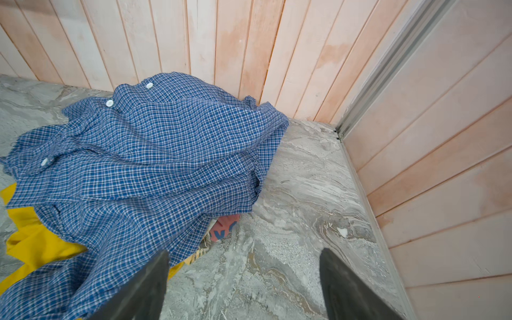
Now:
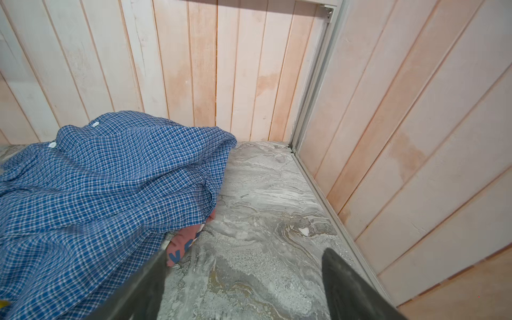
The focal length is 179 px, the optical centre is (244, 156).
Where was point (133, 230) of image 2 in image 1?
[194, 217]
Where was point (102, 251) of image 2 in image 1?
[168, 234]
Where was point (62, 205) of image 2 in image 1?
[128, 177]
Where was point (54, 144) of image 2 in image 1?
[111, 102]
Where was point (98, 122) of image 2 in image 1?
[151, 83]
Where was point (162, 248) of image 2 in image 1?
[210, 226]
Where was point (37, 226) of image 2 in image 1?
[107, 194]
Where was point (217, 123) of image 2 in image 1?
[264, 92]
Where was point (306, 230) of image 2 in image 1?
[345, 231]
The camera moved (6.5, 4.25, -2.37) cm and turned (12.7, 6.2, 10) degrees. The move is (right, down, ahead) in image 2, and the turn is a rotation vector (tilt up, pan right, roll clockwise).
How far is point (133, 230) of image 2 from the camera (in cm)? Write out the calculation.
Same point in image 1: (194, 217)
Lens distortion: small
Corrected for the turn = (194, 217) rotated by (-12.7, -6.2, -10) degrees = (182, 280)
Shift in y = 280 − 230 = 50 px
Pixels from centre = 280 − 156 = 124 px
Depth = (focal length × move down − pixels from centre × move ahead) / shift = (179 × 4.25 − 124 × (-2.37)) / 50 = (760.75 − (-293.88)) / 50 = 1054.63 / 50 = 21.1 cm
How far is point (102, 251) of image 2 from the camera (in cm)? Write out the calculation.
Same point in image 1: (168, 234)
Lens distortion: small, but non-square pixels can throw off triangulation
Depth ≈ 18.8 cm
